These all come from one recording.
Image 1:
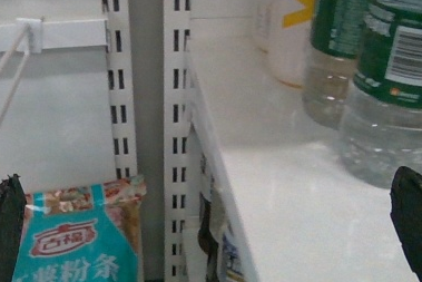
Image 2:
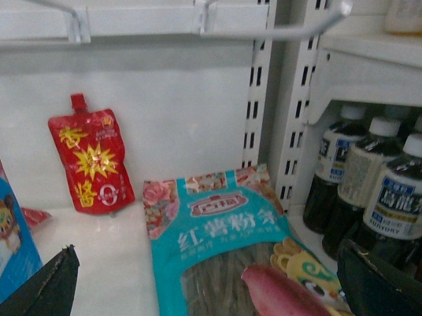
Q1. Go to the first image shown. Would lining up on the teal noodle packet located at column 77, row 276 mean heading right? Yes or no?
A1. No.

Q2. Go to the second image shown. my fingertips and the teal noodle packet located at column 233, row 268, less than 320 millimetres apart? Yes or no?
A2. Yes.

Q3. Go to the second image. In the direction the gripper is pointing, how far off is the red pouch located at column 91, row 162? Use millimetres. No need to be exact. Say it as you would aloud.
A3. Three hundred thirty-six millimetres.

